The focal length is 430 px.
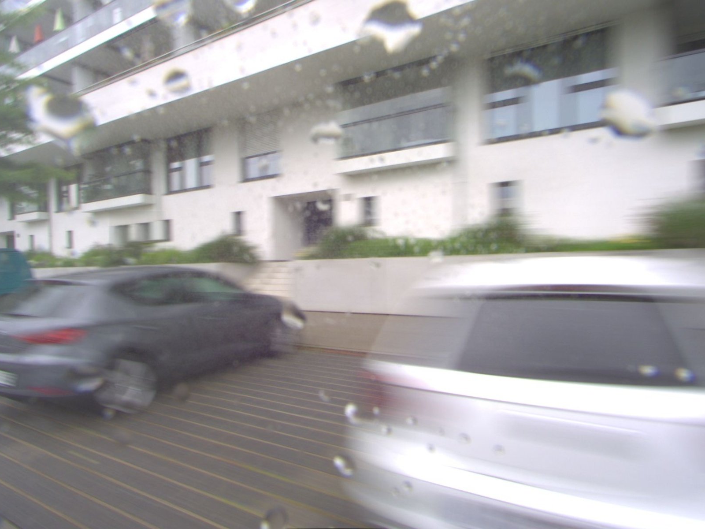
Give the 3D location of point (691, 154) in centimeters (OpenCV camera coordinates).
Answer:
(718, -223, 955)

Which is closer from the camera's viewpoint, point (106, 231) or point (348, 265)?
point (348, 265)

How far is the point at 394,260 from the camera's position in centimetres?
1015

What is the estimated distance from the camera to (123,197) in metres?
18.5

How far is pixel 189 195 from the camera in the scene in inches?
681

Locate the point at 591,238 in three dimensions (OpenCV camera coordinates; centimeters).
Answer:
(560, -59, 1041)

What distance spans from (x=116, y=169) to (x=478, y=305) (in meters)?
21.1

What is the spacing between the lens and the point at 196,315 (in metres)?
5.00

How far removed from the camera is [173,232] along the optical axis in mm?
17794

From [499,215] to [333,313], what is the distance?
454cm

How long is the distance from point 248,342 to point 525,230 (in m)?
7.72

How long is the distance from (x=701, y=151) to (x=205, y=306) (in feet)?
34.2

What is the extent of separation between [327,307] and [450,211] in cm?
423

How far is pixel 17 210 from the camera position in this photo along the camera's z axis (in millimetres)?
25363

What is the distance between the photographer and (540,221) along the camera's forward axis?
11.0 meters

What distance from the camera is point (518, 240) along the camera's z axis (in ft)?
32.0

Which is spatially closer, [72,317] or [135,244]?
[72,317]

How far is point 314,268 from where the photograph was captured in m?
11.3

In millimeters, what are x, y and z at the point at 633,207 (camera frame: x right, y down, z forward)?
(6307, -1217, 10029)

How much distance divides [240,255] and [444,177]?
22.1 ft

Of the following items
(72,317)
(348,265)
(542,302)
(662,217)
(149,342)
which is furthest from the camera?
(348,265)

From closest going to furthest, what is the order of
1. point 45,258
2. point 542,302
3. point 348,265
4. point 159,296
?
point 542,302
point 159,296
point 348,265
point 45,258

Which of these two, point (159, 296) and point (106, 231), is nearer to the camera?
point (159, 296)
